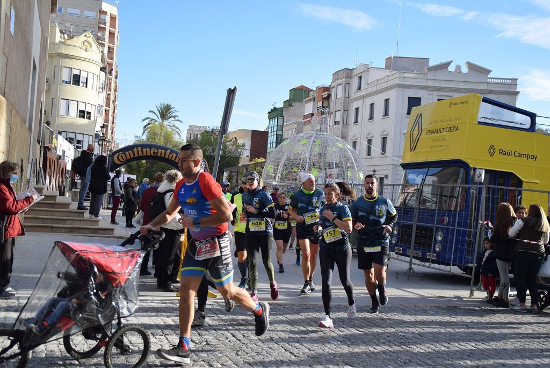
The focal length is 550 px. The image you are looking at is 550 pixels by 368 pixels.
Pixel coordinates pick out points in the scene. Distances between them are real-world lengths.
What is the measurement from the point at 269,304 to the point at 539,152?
28.4ft

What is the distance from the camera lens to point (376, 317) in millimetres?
7773

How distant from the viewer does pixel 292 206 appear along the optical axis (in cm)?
961

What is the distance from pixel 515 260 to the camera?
9258 mm

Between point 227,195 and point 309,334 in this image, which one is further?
point 227,195

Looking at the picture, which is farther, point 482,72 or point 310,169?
point 482,72

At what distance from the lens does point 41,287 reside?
13.8ft

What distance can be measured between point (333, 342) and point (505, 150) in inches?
338

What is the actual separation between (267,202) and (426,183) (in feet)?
19.4

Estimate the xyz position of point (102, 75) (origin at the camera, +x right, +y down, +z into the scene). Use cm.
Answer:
(-1940, -1226, 6197)

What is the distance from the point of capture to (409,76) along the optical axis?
4769cm

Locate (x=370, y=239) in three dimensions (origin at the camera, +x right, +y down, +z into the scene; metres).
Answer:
(1.41, 0.82, 8.14)

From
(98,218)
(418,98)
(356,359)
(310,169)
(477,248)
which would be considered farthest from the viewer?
(418,98)

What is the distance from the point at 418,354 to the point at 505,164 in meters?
8.11

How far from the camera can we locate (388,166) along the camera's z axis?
159ft

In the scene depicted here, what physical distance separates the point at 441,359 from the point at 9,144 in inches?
338

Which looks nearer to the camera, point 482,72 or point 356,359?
point 356,359

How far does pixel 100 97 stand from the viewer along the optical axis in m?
63.5

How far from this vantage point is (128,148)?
18.3 m

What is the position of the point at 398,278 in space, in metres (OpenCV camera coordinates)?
(2.74, 2.11, 12.23)

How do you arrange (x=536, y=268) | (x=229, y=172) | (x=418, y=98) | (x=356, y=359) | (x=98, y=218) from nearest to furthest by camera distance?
(x=356, y=359)
(x=536, y=268)
(x=98, y=218)
(x=418, y=98)
(x=229, y=172)

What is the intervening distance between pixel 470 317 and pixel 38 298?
6.54 m

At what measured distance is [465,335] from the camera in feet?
23.4
